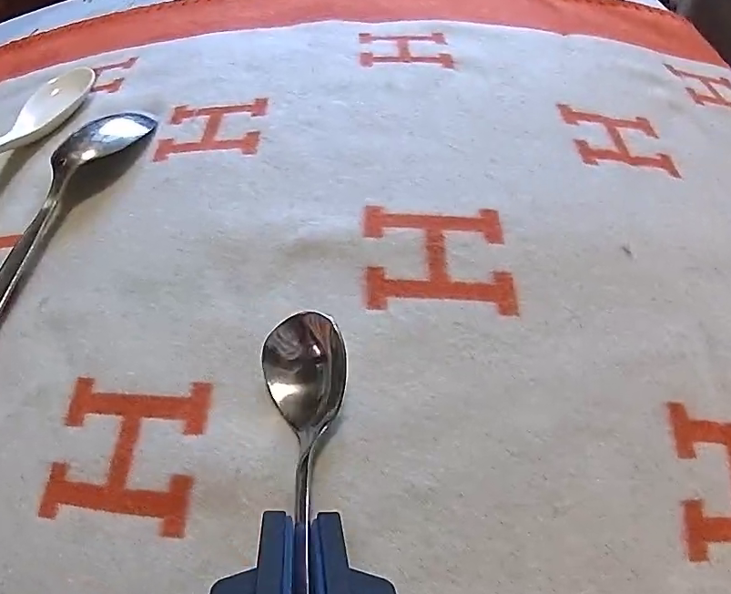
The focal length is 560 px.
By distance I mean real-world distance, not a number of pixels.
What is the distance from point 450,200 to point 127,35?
26.6 centimetres

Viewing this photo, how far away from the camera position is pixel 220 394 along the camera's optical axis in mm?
148

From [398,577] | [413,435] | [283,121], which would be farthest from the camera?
[283,121]

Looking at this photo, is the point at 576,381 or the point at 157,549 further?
the point at 576,381

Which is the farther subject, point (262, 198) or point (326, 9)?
point (326, 9)

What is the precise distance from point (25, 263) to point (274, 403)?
0.120 m

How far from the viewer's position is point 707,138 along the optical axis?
0.226 m

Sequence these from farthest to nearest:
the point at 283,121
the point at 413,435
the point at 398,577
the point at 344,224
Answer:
1. the point at 283,121
2. the point at 344,224
3. the point at 413,435
4. the point at 398,577

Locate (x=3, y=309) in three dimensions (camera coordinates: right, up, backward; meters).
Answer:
(-0.131, 0.000, -0.173)

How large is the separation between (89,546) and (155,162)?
15.8cm

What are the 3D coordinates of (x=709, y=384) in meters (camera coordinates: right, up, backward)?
(0.105, -0.021, -0.145)

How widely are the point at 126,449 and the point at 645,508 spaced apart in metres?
0.140

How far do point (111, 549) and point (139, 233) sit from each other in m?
0.115

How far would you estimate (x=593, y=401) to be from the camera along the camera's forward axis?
143mm

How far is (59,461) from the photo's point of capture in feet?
0.447

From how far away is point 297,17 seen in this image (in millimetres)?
306

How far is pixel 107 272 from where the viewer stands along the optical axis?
181 millimetres

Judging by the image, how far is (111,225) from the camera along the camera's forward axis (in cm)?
19.7

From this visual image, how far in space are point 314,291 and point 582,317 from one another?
0.082 m

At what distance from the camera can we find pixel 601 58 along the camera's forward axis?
26.9 centimetres

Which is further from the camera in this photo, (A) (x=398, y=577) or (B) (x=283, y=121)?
(B) (x=283, y=121)

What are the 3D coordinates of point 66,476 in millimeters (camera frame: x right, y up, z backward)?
(-83, -48, -133)

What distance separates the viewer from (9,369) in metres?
0.158
